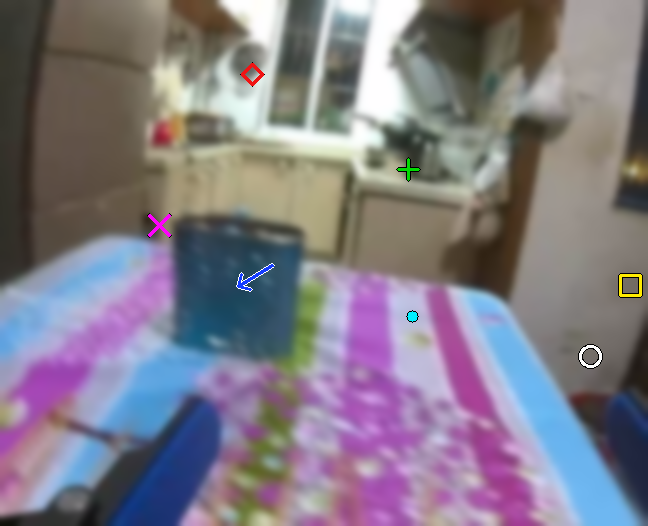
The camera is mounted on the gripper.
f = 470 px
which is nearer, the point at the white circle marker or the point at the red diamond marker the point at the white circle marker
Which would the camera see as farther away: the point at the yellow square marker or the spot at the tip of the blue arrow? the point at the yellow square marker
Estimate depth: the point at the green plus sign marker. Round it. 2.2 m
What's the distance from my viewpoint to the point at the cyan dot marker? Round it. 0.7 m
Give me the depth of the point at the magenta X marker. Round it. 1.9 m
